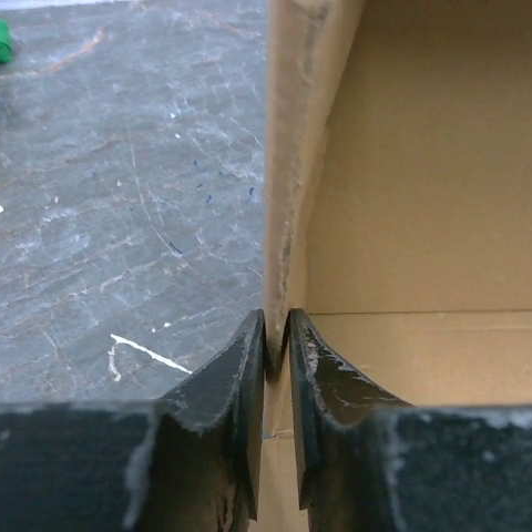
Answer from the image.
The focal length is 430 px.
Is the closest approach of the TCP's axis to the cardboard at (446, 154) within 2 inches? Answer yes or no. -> No
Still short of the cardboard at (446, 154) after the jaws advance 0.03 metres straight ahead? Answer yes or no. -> Yes
